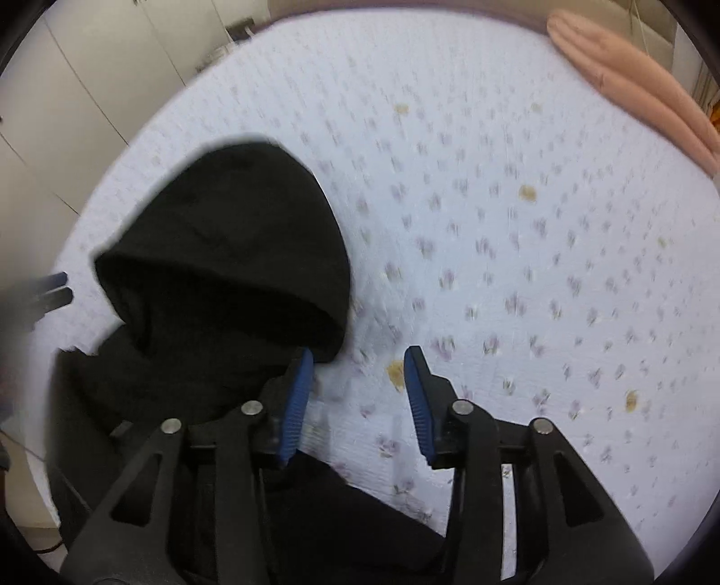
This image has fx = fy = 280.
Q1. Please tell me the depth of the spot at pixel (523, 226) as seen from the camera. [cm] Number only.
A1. 23.6

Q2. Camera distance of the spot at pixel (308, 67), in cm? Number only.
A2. 41.9

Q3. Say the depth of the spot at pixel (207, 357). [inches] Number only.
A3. 7.1

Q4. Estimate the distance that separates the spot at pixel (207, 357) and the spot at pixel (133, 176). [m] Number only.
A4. 0.434

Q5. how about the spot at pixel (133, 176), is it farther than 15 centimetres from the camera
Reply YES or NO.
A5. YES

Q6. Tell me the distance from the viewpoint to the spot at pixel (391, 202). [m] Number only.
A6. 0.256

